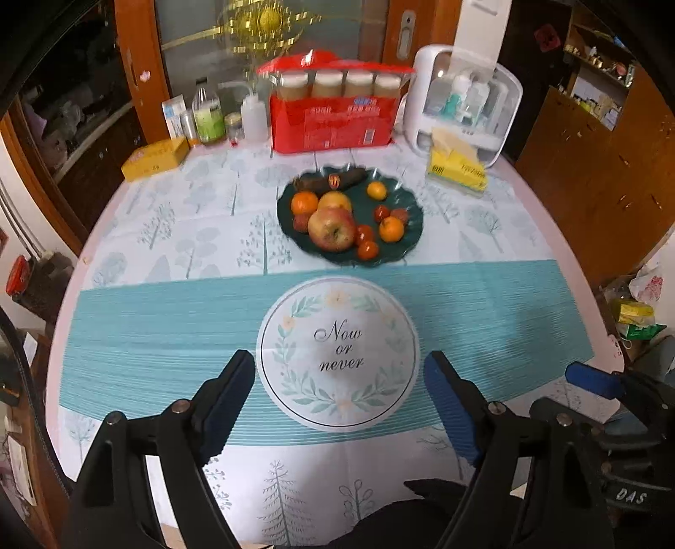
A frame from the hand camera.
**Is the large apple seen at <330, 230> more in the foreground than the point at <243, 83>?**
yes

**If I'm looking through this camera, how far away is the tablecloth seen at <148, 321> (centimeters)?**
30.8 centimeters

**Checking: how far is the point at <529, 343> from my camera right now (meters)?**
0.319 meters

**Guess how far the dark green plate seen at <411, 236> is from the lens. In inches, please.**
15.2 inches

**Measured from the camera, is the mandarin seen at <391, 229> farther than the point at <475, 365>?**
yes

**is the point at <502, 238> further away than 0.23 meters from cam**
yes

